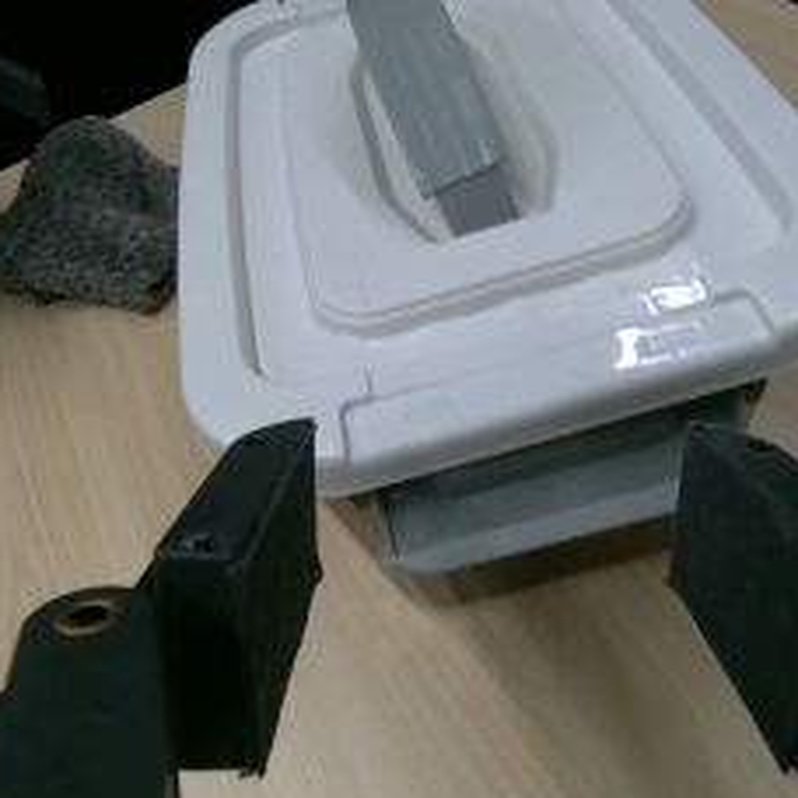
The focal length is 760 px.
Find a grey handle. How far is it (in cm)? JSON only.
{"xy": [435, 106], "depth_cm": 21.5}
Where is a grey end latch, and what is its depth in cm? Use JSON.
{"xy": [558, 502], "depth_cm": 17.5}
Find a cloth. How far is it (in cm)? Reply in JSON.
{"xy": [68, 218], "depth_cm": 42.1}
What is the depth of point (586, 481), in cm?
17.7
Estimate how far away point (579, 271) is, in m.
0.184
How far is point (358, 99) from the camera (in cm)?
25.6
